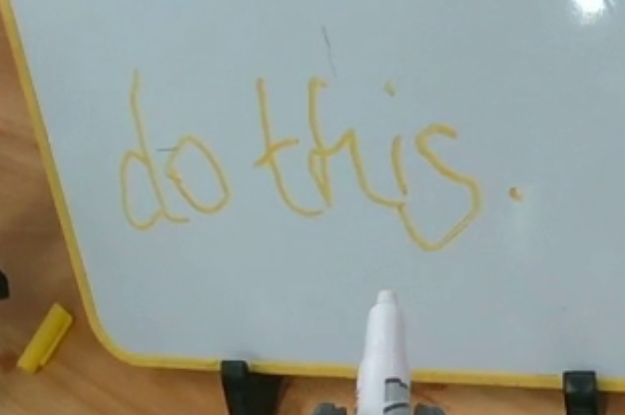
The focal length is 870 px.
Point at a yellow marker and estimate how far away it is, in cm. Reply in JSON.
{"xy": [55, 325], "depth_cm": 49.6}
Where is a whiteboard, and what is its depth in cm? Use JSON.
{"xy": [460, 69], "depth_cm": 31.8}
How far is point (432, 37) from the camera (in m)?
0.317
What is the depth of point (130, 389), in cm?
46.3
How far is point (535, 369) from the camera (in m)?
0.354
